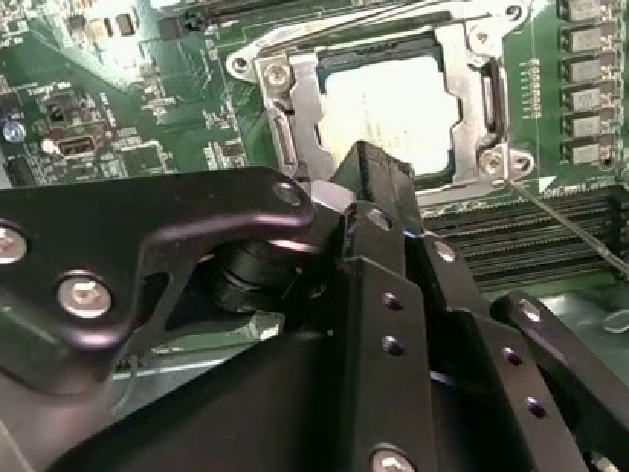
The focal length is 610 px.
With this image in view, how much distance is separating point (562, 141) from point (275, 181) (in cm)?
14.9

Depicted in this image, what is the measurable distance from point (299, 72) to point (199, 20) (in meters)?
0.04

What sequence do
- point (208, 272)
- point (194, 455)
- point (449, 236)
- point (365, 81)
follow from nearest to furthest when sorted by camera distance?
point (194, 455) → point (208, 272) → point (365, 81) → point (449, 236)

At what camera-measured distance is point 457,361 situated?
98 millimetres

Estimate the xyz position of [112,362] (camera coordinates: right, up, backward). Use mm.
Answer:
(-24, -15, -72)

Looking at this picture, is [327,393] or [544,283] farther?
[544,283]

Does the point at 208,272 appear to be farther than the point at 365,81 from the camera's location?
No

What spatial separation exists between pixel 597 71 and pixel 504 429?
0.16m

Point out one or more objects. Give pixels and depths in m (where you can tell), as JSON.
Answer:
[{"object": "thin wire lever", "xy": [580, 232]}, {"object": "cpu", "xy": [382, 110], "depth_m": 0.209}]

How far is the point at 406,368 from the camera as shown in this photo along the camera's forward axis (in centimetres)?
8.1

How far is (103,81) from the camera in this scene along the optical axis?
0.704ft

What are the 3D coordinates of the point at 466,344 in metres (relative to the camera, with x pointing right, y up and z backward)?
(0.025, -0.017, -0.098)

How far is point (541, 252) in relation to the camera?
0.24m

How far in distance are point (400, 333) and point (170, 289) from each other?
37 mm

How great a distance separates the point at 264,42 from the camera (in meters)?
0.20

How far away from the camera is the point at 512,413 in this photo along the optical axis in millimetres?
81

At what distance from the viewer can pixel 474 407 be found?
89mm

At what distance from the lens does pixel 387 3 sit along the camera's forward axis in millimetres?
198
